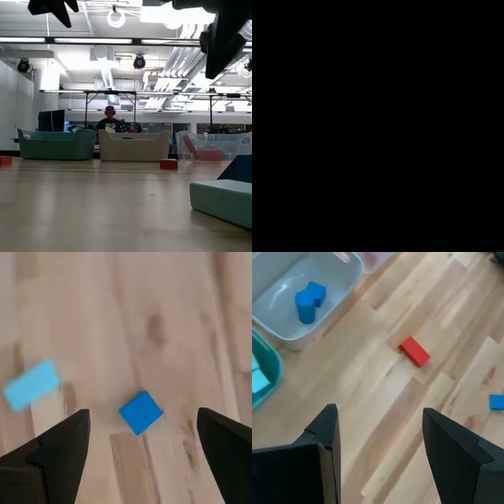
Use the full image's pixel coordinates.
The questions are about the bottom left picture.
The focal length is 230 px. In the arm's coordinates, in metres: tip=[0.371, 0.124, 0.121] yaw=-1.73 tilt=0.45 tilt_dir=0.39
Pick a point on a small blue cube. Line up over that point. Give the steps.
Small blue cube: pixel (141, 412)
Spot straight below the gripper: (165, 399)
Offset right in the image ~ -0.023 m
Offset up in the image ~ -0.013 m
Image right, in the arm's axes = (cos(yaw), sin(yaw)) = (cos(-1.73), sin(-1.73)) = (-0.159, -0.987)
Image up, in the arm's axes = (-sin(yaw), cos(yaw)) = (0.987, -0.159)
Move = offset right * image right + offset up * image up = -0.023 * (-0.159, -0.987) + (-0.013) * (0.987, -0.159) = (-0.009, 0.025) m
Goal = tip + move = (0.371, 0.124) + (-0.009, 0.025) = (0.362, 0.149) m
Distance to move = sqrt((-0.009)**2 + 0.025**2) = 0.027 m
Lined up already (within 0.02 m)? 0.027 >= 0.02, so no
